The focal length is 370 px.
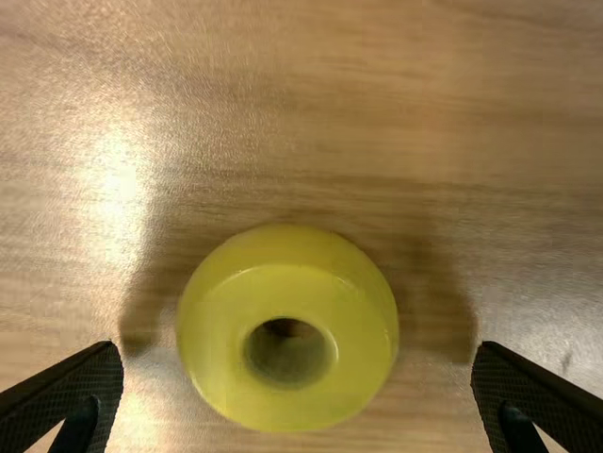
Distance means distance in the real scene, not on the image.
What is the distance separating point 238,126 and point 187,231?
0.091 feet

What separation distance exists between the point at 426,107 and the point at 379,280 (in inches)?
1.49

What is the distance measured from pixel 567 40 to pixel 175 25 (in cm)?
7.8

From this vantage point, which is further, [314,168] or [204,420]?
[204,420]

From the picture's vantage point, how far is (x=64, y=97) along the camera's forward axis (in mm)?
78

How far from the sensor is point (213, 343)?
74mm

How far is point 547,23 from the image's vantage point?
7.1cm

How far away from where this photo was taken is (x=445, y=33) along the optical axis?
0.236ft

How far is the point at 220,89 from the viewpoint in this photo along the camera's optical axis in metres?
0.076

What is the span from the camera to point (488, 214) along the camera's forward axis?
84 millimetres

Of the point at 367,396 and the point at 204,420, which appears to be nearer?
the point at 367,396

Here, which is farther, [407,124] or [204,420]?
[204,420]

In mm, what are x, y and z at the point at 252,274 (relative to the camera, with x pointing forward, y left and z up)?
(69, 8, -9)

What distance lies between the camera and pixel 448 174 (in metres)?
0.081

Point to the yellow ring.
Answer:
(221, 350)

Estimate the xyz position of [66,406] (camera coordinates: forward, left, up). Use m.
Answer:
(0.074, 0.047, -0.037)

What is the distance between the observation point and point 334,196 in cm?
8.4

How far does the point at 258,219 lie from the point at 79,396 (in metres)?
0.055
